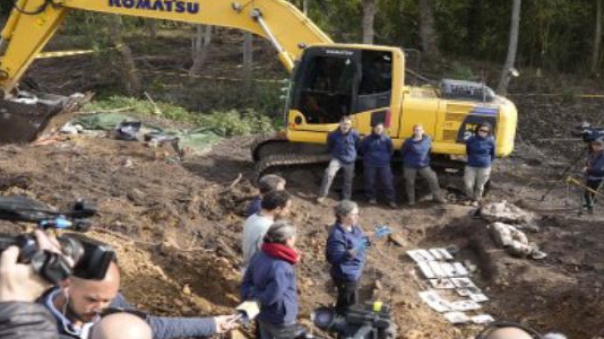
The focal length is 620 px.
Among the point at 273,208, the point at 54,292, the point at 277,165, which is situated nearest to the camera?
the point at 54,292

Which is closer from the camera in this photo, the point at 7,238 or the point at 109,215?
the point at 7,238

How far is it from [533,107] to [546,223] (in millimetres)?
8586

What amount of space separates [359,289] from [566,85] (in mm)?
16620

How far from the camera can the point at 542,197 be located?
1021 cm

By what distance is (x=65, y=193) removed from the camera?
8605 mm

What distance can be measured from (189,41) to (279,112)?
12.6 metres

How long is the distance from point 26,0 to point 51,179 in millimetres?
3729

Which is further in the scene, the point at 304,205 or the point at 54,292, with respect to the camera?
the point at 304,205

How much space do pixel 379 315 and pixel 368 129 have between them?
715 centimetres

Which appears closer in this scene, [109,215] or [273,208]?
[273,208]

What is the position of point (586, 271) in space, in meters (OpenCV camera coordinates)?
(3.44, 1.24, 7.02)

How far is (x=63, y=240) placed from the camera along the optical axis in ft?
7.33

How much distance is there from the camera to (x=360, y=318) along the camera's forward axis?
2726mm

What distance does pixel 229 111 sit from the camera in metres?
15.5

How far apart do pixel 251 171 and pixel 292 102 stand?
51.8 inches

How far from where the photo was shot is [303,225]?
8.41 m

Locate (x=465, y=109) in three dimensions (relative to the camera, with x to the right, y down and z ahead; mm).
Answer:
(2606, -954, 9579)

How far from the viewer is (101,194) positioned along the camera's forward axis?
878 cm

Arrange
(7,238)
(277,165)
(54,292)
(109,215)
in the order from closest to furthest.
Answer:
1. (7,238)
2. (54,292)
3. (109,215)
4. (277,165)

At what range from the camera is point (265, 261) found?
14.5 ft

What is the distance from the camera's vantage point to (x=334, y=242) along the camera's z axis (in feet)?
18.6

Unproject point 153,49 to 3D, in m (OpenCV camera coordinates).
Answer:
(-5.32, -4.46, 24.88)
